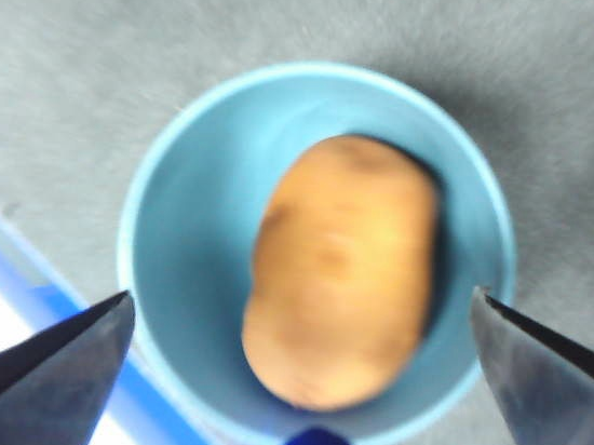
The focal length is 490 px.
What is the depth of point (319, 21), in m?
0.196
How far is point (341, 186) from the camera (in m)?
0.151
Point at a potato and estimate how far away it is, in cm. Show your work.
Position in the image: (340, 269)
Opposite edges: (321, 410), (362, 137)
Size in pixels = sqrt((362 - 321)^2 + (410 - 137)^2) = 276 px
True size: about 8.9 cm
Depth = focal length * true size / size in pixels = 490 * 8.9 / 276 = 15.8 cm
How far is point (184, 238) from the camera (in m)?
0.179
